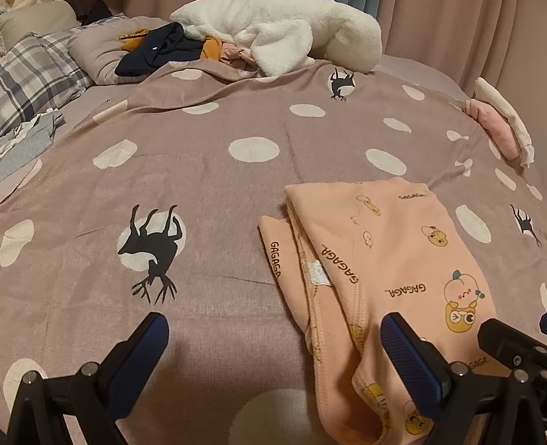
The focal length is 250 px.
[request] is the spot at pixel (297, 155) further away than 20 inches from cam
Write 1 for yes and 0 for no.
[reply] 0
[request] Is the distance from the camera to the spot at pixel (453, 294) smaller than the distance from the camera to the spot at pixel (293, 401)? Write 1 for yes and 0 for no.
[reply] 0
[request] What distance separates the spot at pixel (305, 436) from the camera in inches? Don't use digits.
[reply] four inches
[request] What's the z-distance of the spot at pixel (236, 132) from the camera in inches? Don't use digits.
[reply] fourteen inches
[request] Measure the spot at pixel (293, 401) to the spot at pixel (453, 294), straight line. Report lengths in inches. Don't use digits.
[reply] six inches
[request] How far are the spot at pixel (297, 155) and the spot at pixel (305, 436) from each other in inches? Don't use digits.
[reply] twelve inches
